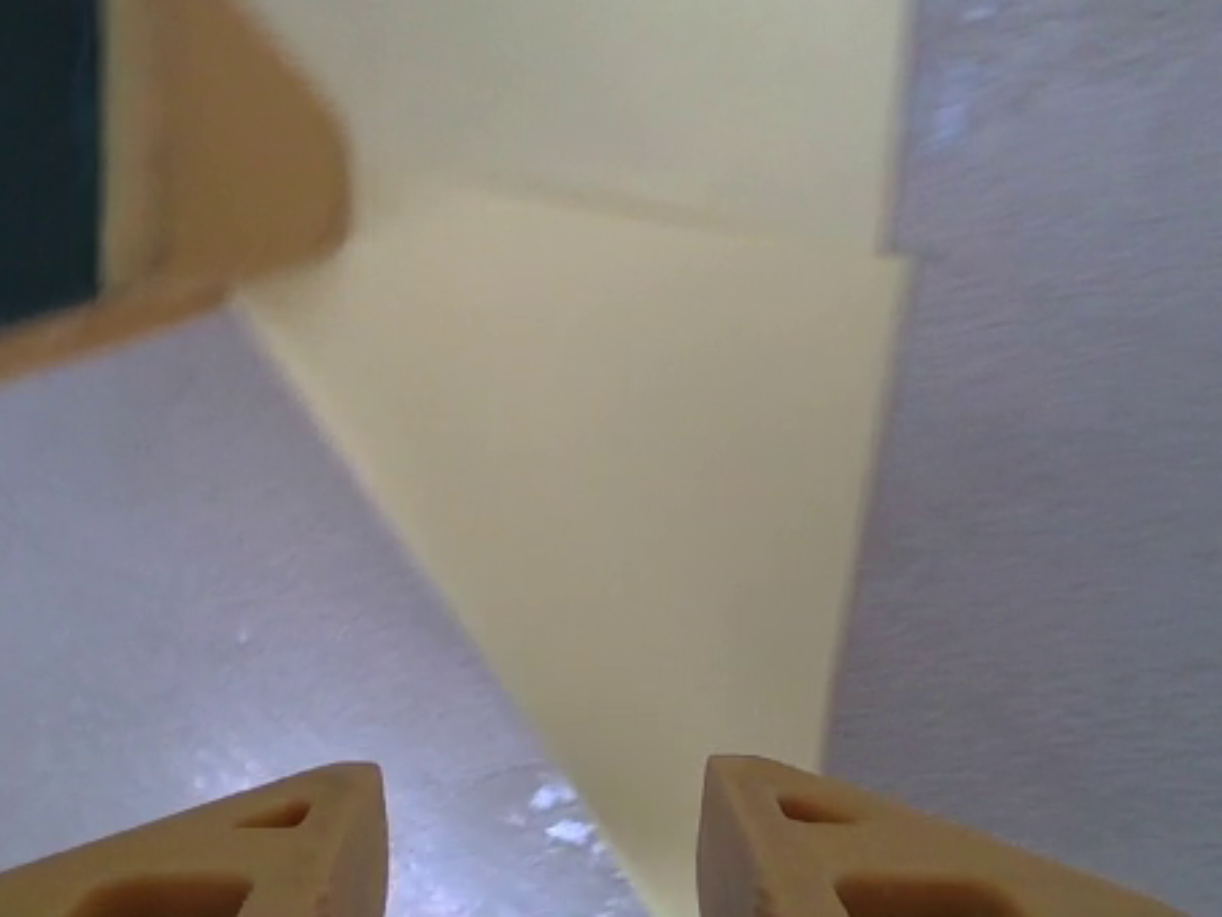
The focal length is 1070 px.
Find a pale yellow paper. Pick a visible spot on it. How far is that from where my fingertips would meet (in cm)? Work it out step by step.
Where the fingertips would meet: at (546, 808), depth ≈ 9.4 cm
Pale yellow paper: at (608, 416), depth ≈ 13.8 cm
Ahead = object depth - fingertip depth = 13.8 - 9.4 = 4.4 cm
Right of the fingertips ≈ 0.8 cm
Down from the fingertips ≈ -3.5 cm
Straight-line distance = √(ahead² + right² + down²) = √(4.4² + 0.8² + (-3.5)²) = 5.7 cm
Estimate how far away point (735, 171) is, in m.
0.135
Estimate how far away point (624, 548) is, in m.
0.136
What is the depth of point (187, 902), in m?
0.073
